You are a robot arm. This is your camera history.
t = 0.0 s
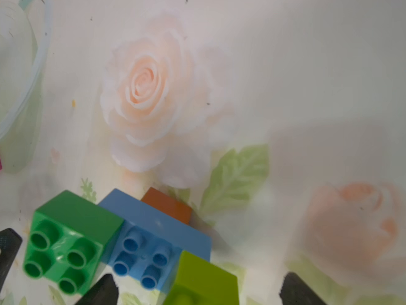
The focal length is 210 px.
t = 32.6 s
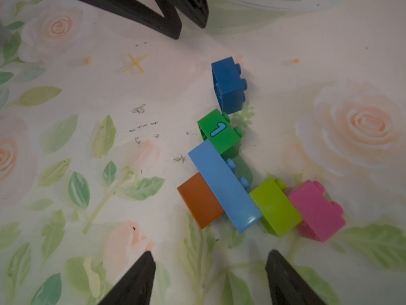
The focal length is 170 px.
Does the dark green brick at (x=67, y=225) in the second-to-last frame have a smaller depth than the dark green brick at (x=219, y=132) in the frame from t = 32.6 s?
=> yes
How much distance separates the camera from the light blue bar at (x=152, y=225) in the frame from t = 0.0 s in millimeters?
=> 108
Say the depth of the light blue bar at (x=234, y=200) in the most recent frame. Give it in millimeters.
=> 112
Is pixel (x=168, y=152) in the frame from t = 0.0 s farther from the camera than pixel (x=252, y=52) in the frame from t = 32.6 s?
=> no
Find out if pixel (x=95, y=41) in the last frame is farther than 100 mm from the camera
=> yes
